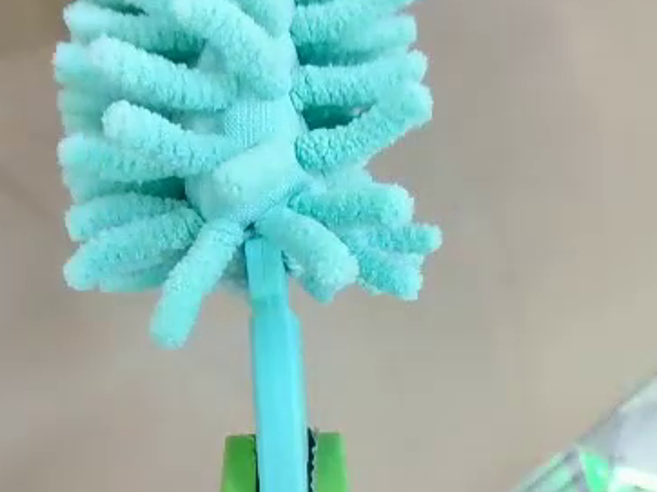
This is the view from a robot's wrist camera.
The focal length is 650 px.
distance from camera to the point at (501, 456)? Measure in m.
The point at (501, 456) is at a depth of 0.491 metres.

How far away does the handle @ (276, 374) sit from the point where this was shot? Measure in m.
The handle @ (276, 374) sits 0.117 metres from the camera.

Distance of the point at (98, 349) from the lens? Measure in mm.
The distance between the lens and the point at (98, 349) is 351 millimetres.

